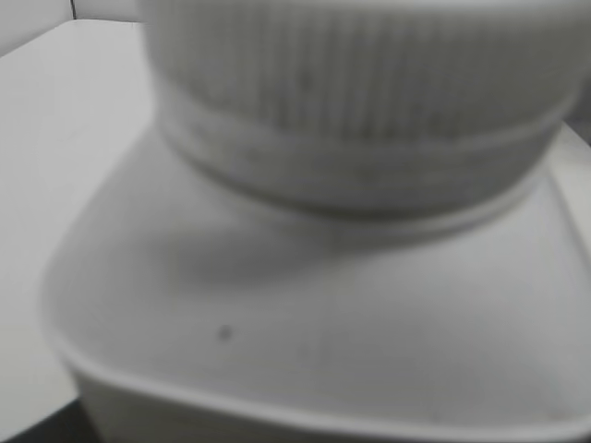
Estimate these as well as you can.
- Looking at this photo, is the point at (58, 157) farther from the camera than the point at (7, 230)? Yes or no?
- Yes.
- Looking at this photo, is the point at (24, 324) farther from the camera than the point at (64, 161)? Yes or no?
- No.
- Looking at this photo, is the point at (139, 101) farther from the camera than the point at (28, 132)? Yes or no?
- Yes.
